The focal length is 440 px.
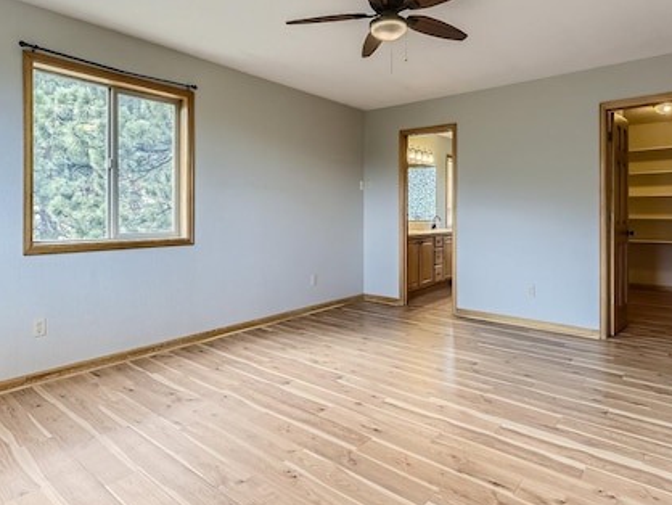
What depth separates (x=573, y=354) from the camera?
3570 mm

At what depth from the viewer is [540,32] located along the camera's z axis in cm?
301

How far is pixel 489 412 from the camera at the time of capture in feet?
8.49

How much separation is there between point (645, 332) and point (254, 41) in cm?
436

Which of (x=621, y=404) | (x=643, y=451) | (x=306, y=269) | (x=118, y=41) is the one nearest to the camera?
(x=643, y=451)

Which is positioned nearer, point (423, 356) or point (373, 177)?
point (423, 356)

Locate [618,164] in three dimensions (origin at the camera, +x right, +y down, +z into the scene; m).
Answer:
(2.72, -0.85, 4.05)

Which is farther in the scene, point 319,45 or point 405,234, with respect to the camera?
point 405,234

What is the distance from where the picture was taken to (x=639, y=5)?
8.41 feet

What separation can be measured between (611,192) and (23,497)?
4.49 meters

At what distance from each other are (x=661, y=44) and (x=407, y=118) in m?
2.58

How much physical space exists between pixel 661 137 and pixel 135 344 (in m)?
6.91

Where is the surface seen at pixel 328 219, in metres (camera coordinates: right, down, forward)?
(-0.08, -0.41, 5.20)

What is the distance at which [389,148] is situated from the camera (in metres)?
5.34

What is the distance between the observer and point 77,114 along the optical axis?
3.21 m

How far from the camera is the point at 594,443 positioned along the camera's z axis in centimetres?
224

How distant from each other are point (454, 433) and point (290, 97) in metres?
3.61

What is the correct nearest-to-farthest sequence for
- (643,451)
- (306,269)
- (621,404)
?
(643,451)
(621,404)
(306,269)

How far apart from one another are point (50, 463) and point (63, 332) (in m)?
1.25

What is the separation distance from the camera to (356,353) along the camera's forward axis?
146 inches

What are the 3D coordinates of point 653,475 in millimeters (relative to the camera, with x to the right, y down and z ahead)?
(1372, 946, 1961)

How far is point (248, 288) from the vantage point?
442cm
